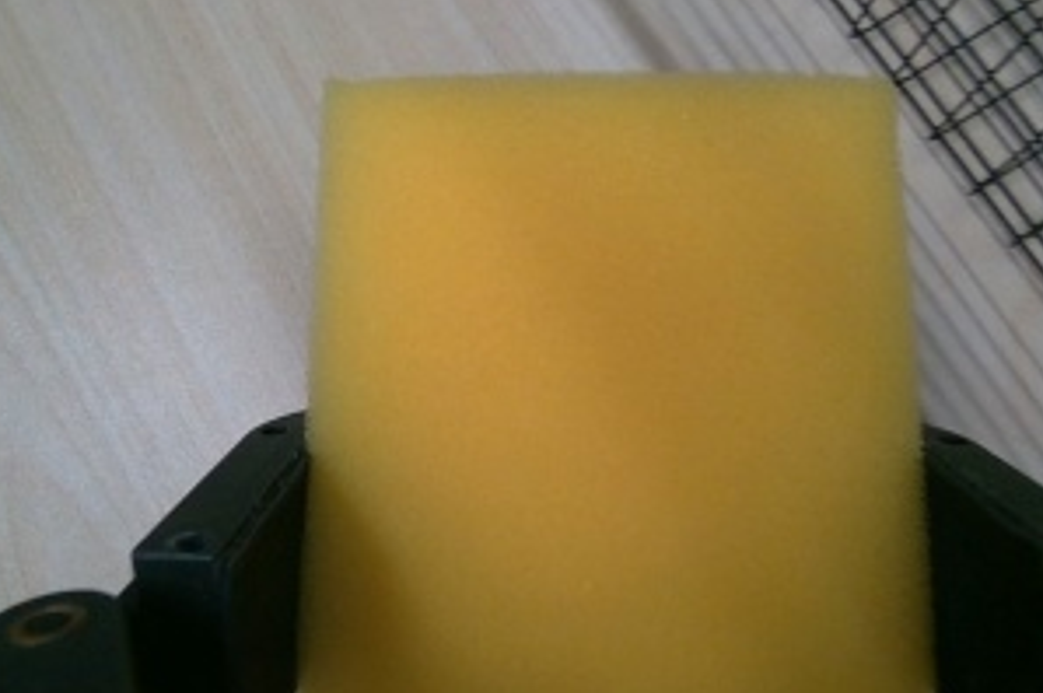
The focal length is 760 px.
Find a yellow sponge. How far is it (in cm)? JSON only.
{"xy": [614, 582], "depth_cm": 7.7}
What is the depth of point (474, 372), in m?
0.079
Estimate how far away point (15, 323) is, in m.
0.149
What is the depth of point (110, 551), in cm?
14.0
